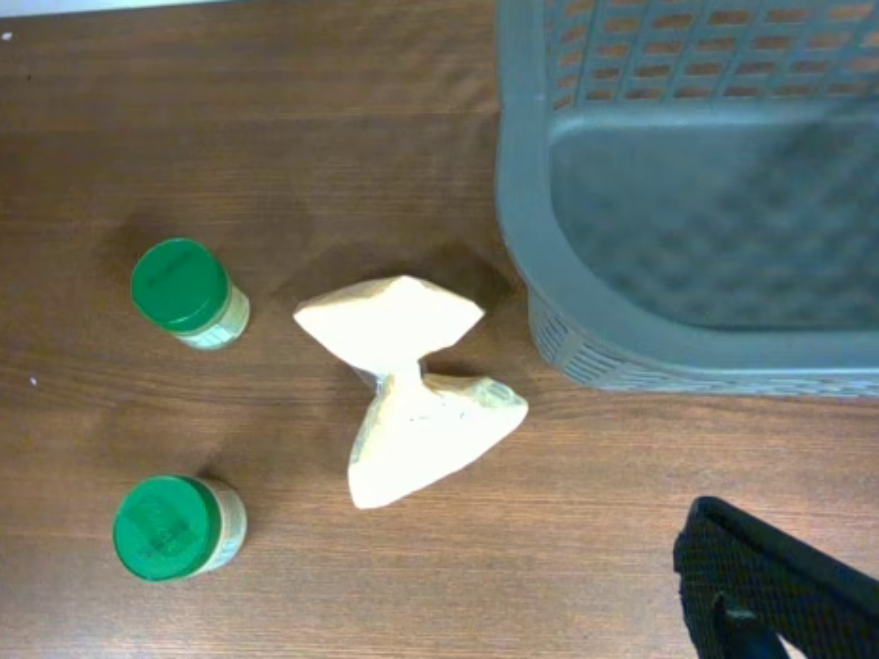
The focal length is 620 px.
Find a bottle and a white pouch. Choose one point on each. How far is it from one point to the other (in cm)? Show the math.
Bottle: at (189, 299), depth ≈ 43.8 cm
White pouch: at (381, 321), depth ≈ 44.2 cm
Offset across the image ≈ 13.9 cm
Depth offset = 44.2 - 43.8 = 0.4 cm
Total distance = √(offset across the image² + depth offset²) = √(13.9² + 0.4²) = 13.9 cm
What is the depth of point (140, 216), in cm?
56.3
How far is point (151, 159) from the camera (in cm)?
58.0
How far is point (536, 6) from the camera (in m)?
0.238
